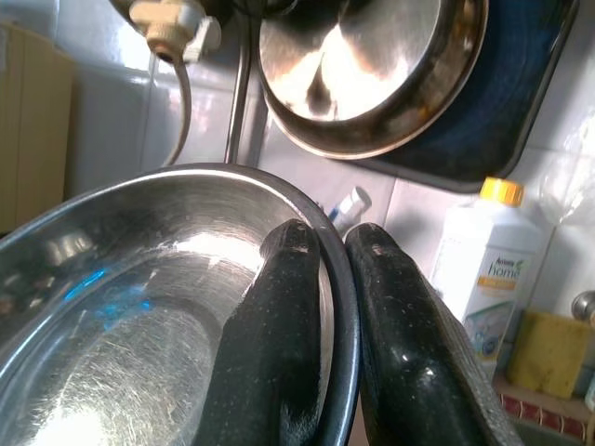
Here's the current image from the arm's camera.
nearest to cam (pixel column 52, row 22|pixel column 514, row 124) = pixel column 514, row 124
nearest to cam (pixel column 577, row 190|pixel column 388, row 323) = pixel column 388, row 323
nearest to cam (pixel column 569, row 431|pixel column 198, row 300) = pixel column 198, row 300
pixel column 164, row 288 distance from lens (cm) = 16.1
real distance pixel column 388, row 323 to pixel column 198, row 300 (cm) = 10.6
dist pixel column 514, row 124 to pixel column 577, row 190 (cm) = 11.7
direct distance pixel column 164, row 288–pixel column 569, row 431 (cm) = 45.2
